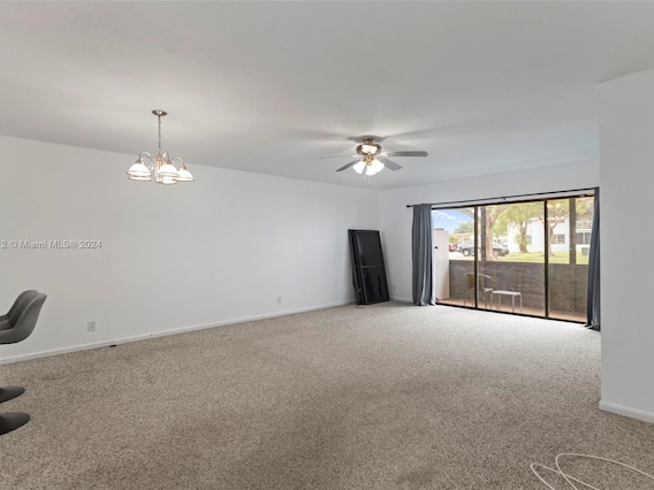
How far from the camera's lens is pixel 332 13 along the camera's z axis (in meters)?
1.88

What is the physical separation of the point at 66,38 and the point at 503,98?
3.16m

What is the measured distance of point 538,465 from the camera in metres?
2.13

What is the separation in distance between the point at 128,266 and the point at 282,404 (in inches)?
123

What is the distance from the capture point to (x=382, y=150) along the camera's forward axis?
15.1 feet

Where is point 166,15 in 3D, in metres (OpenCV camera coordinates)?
(-0.84, -1.21, 1.88)

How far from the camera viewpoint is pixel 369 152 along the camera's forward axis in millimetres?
4081

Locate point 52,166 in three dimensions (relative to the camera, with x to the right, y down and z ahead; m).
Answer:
(-3.26, -0.94, 4.23)

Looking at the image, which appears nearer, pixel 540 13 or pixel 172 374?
pixel 540 13

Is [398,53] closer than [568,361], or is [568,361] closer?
[398,53]

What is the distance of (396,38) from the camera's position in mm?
2134

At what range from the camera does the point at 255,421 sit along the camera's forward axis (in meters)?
2.67

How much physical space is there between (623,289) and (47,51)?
4.28m

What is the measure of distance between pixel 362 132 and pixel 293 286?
11.6 ft

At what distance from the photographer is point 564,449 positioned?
7.51 ft

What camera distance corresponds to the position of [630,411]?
269 centimetres

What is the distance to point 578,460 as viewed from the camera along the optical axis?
2171 millimetres

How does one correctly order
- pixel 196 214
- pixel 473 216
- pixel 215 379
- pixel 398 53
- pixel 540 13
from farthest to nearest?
1. pixel 473 216
2. pixel 196 214
3. pixel 215 379
4. pixel 398 53
5. pixel 540 13

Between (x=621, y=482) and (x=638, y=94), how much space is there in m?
2.57

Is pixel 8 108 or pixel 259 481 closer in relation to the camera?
pixel 259 481

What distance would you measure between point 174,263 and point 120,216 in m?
0.96

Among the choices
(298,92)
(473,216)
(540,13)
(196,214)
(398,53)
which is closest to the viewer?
(540,13)

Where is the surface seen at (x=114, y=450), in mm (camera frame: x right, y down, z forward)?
(-1368, 1323, 2301)
